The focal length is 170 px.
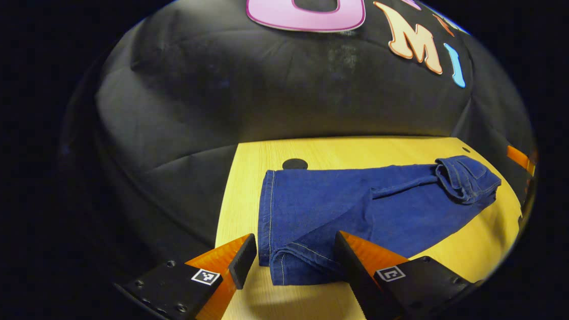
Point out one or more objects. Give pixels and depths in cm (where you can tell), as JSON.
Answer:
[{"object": "cuffs", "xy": [294, 270], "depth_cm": 14.5}, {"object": "folded-over waist", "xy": [464, 178]}, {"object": "yellow wooden table", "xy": [325, 150], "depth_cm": 42.9}]

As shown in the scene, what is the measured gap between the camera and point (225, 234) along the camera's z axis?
208 millimetres

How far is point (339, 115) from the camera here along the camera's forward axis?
416mm

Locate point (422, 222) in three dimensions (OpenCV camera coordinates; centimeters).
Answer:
(22.9, 11.4, 17.7)

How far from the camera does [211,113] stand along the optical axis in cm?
37.2

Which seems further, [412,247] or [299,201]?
[299,201]

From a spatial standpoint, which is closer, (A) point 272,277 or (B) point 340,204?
(A) point 272,277

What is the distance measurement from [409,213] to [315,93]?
356 millimetres

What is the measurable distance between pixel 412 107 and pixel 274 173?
47.8 centimetres

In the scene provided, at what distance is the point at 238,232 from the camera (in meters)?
0.211

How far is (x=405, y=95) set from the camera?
0.338 metres

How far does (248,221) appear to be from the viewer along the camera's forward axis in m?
0.229

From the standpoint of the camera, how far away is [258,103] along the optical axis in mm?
375

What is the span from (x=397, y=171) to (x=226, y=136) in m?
0.453

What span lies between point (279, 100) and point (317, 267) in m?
0.385

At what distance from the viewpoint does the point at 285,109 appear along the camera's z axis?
0.395 metres

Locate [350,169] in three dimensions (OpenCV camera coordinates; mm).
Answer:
(144, 22, 335)
